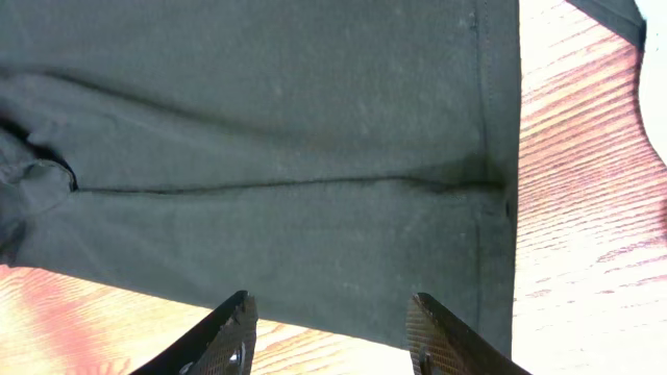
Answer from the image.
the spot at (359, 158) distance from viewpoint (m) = 0.214
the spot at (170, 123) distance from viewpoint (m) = 0.270
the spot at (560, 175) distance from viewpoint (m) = 0.173
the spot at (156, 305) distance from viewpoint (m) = 0.349
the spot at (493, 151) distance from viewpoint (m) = 0.182
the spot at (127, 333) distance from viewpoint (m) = 0.389
